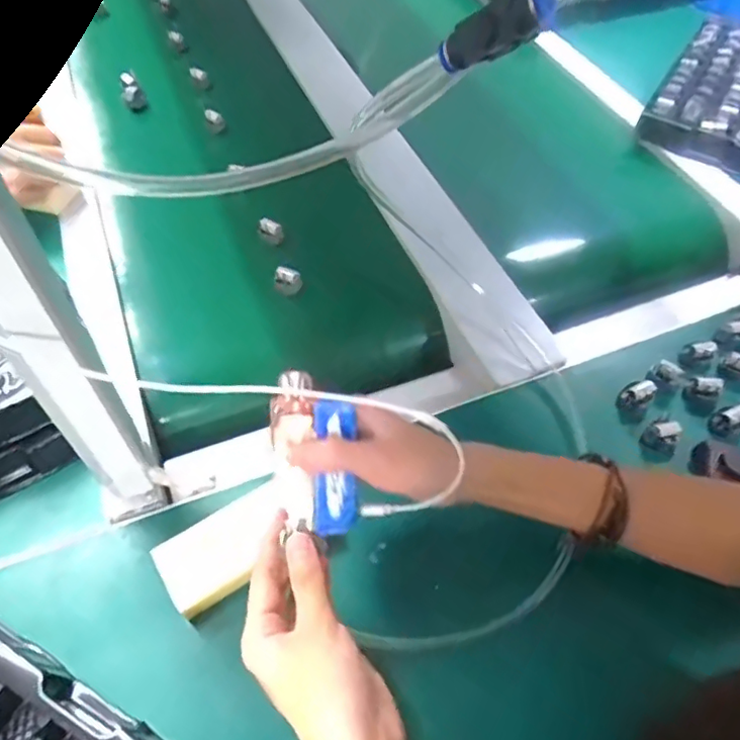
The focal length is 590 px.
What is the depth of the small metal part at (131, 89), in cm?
80.7
